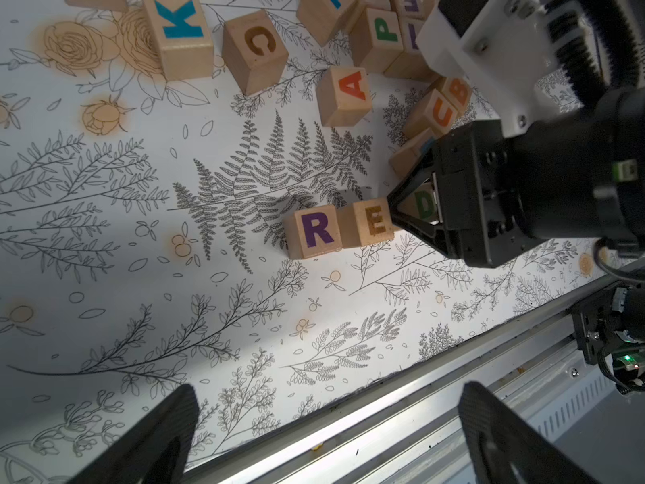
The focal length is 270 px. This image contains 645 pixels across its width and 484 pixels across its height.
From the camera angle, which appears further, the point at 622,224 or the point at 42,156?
the point at 42,156

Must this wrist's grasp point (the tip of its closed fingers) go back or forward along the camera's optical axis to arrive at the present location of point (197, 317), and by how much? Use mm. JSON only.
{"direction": "forward", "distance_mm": 76}

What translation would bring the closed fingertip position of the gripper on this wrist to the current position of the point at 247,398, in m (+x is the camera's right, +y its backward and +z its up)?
(-0.051, -0.085, -0.047)

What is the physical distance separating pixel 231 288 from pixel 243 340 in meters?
0.033

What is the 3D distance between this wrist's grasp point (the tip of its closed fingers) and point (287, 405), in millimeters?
113

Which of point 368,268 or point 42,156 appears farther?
point 368,268

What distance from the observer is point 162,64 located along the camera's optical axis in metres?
0.161

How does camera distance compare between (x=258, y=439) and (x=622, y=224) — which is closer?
(x=622, y=224)

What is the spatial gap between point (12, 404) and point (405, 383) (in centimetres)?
24.6

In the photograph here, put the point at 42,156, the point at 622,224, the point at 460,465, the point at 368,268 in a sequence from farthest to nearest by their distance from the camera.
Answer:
the point at 460,465
the point at 368,268
the point at 42,156
the point at 622,224

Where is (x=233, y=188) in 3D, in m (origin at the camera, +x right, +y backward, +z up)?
(-0.060, -0.185, 0.034)

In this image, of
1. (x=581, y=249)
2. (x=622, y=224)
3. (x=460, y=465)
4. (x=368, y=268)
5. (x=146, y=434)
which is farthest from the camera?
(x=581, y=249)

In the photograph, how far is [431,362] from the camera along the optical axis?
0.795ft

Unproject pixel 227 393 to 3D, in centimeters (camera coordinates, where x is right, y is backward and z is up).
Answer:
(-6.1, -17.6, -9.1)

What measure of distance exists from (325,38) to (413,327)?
9.12 inches

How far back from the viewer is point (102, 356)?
152 millimetres

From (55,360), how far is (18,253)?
0.055 m

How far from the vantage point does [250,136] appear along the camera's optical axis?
193mm

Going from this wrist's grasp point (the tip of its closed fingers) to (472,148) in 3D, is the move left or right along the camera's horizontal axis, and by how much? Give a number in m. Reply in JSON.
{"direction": "right", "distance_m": 0.070}

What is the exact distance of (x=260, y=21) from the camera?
0.169 meters

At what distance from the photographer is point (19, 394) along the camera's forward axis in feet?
0.454

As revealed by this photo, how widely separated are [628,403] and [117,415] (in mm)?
577

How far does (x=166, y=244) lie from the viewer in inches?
6.61

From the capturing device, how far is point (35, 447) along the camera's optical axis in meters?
0.140

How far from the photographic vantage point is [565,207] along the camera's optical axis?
11.7 centimetres

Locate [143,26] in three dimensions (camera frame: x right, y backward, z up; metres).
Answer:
(-0.112, -0.171, 0.127)

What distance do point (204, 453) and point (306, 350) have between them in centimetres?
8.3
